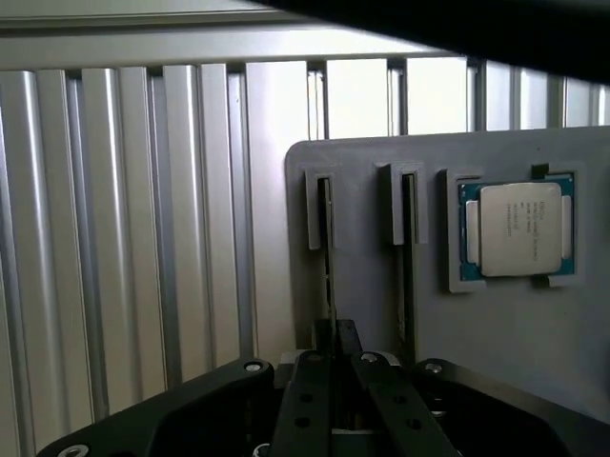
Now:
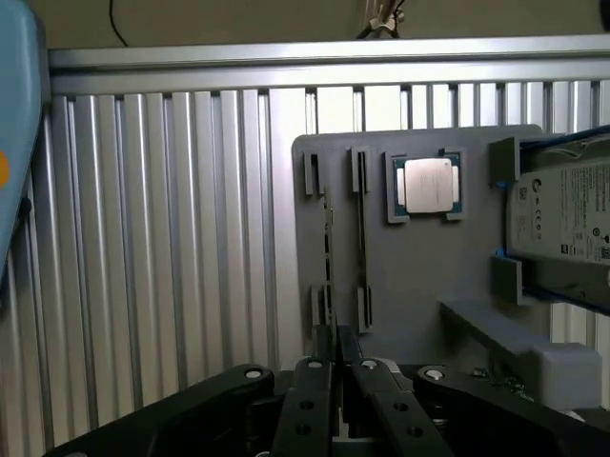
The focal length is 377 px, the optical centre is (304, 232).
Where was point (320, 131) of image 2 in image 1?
[333, 134]
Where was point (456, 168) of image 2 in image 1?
[567, 199]
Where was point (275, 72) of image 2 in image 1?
[257, 36]
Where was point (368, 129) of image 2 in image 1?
[412, 128]
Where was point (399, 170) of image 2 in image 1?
[471, 204]
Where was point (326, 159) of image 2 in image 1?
[343, 182]
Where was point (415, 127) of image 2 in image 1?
[490, 125]
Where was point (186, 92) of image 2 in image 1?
[105, 69]
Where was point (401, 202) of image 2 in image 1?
[473, 258]
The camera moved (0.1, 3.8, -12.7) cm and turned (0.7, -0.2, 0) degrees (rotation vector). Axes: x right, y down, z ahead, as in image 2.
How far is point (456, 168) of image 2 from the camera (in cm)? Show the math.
Same point in image 1: (567, 199)
Lens distortion: small
Corrected for the turn = (567, 199) rotated by (-0.7, 0.2, 0) degrees = (569, 204)
Disparity in x = 569 - 456 = 113 px
Pixels from centre = 569 - 304 = 265 px
Depth = (focal length * move right - pixels from centre * move ahead) / disparity = (377 * 0.1 - 265 * (-12.7)) / 113 = (37.7 - (-3365.5)) / 113 = 3403.2 / 113 = 30.1 cm
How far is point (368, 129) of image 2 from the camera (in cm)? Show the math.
Same point in image 1: (412, 128)
Lens distortion: small
Corrected for the turn = (412, 128) rotated by (-0.7, 0.2, 0) degrees = (413, 133)
Disparity in x = 413 - 368 = 45 px
Pixels from centre = 413 - 304 = 109 px
Depth = (focal length * move right - pixels from centre * move ahead) / disparity = (377 * 0.1 - 109 * (-12.7)) / 45 = (37.7 - (-1384.3)) / 45 = 1422 / 45 = 31.6 cm
